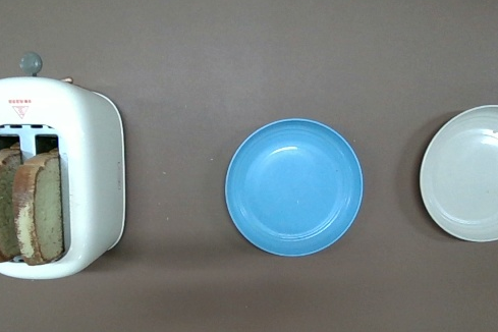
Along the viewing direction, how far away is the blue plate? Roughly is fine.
587 millimeters

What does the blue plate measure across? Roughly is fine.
199 millimeters

